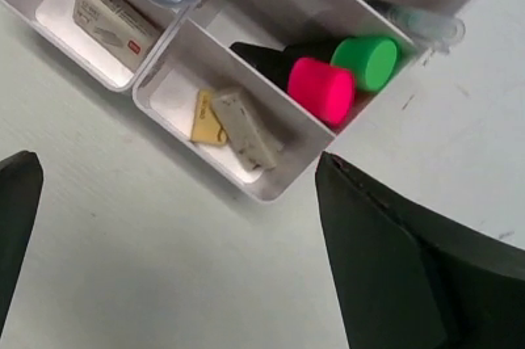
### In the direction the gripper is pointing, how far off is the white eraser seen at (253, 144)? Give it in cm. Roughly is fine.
approx. 10 centimetres

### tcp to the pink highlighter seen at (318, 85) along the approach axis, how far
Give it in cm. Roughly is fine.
approx. 8 centimetres

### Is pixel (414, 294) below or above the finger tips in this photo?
below

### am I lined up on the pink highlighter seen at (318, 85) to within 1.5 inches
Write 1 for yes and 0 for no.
0

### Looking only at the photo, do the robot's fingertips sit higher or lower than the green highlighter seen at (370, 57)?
lower

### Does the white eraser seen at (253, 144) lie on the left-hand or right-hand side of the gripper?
right

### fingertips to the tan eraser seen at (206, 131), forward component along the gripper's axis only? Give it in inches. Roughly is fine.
approx. 4 inches

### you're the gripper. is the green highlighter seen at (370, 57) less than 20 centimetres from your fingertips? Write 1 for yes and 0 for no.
1

